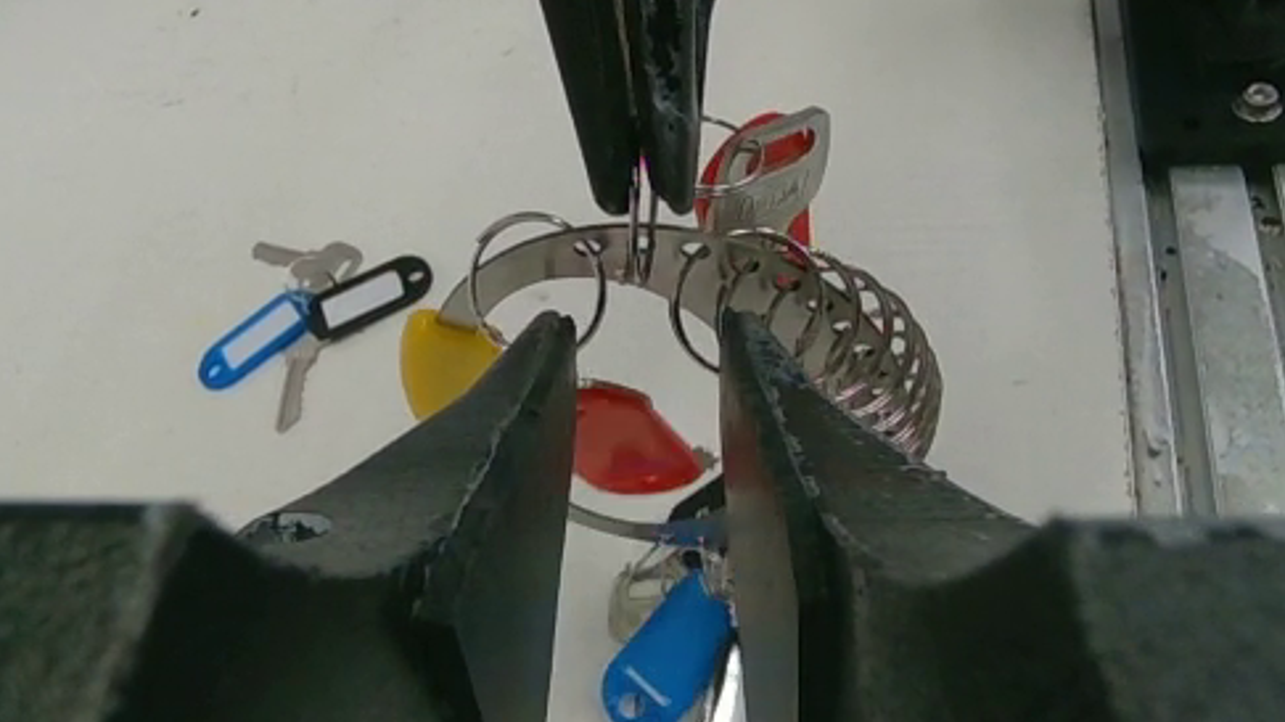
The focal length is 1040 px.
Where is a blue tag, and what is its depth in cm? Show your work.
Pixel: (659, 675)
Endpoints: (639, 633), (704, 687)
Apparent span = √((704 - 639)² + (687 - 633)²) = 85 px
Real span ≈ 2.1 cm
Distance from the camera = focal length · real span / apparent span = 1040 · 2.1 / 85 = 25.7 cm
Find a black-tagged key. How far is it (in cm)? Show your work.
Pixel: (389, 289)
Endpoints: (311, 327), (429, 267)
Apparent span = √((429 - 311)² + (327 - 267)²) = 132 px
Real span ≈ 4.7 cm
Distance from the camera = focal length · real span / apparent span = 1040 · 4.7 / 132 = 37.0 cm
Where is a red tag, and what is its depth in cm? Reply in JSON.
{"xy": [794, 146], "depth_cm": 16.4}
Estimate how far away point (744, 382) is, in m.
0.114
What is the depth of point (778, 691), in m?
0.076
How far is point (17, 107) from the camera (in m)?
0.537
